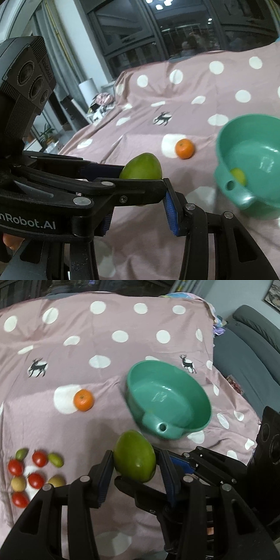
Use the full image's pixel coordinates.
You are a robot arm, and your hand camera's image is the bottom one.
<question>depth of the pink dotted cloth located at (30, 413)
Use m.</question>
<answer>0.207</answer>
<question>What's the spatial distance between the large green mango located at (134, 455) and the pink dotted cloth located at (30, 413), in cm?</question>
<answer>25.2</answer>
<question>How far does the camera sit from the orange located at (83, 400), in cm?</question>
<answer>24.3</answer>
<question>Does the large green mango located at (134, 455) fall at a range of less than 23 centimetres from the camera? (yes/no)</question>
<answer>yes</answer>
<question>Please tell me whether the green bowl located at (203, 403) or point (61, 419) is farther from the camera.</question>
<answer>green bowl located at (203, 403)</answer>
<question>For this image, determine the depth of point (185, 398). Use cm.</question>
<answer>36.5</answer>
